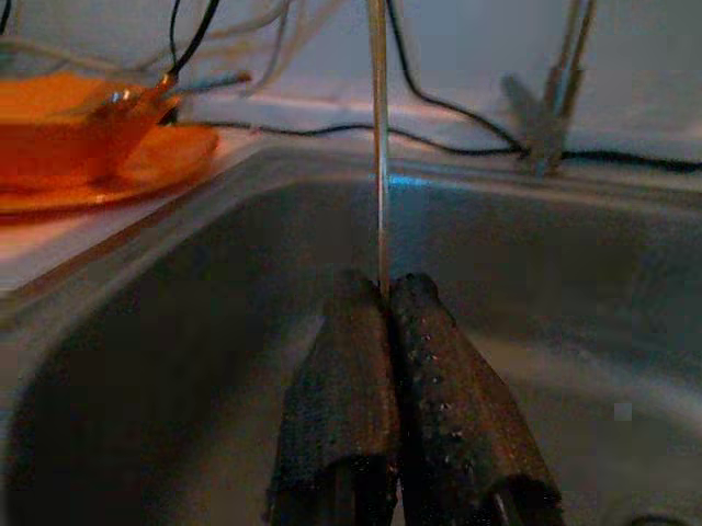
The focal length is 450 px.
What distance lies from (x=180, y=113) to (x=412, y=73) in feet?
0.88

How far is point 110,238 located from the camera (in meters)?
0.26

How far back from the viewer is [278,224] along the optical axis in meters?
0.36

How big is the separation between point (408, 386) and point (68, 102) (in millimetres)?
436

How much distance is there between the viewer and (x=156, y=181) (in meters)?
0.32

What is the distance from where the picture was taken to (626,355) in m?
0.39

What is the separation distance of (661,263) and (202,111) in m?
0.47

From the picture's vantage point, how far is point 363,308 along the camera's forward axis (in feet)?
0.26

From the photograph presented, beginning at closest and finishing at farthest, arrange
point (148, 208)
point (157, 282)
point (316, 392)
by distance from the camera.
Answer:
point (316, 392) → point (157, 282) → point (148, 208)

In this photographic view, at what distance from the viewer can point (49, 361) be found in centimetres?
18.0

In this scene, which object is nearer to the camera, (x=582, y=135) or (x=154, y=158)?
(x=154, y=158)

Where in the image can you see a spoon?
(377, 141)

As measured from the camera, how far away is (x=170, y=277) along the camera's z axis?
0.864 feet

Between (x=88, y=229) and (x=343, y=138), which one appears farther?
(x=343, y=138)

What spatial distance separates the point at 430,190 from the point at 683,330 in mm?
238

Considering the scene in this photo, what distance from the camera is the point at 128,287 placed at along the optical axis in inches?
9.13

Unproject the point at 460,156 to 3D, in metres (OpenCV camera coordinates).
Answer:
(0.107, -0.101, 0.422)

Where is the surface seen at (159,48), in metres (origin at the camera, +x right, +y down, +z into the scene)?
(-0.204, -0.230, 0.474)
